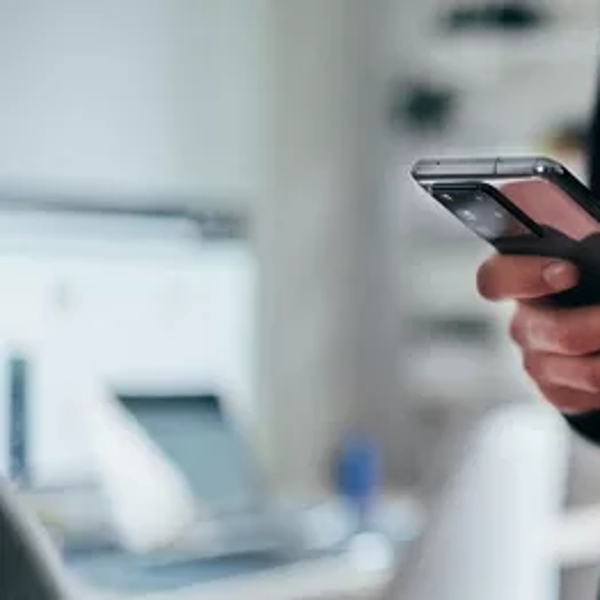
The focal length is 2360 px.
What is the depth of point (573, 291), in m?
1.132
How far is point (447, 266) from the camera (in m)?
3.840
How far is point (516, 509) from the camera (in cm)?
187.6
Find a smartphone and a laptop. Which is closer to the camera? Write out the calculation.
Smartphone: at (550, 225), depth ≈ 108.0 cm
Laptop: at (216, 479), depth ≈ 280.1 cm
Compare the depths: 108.0 < 280.1
Closer to the camera: smartphone
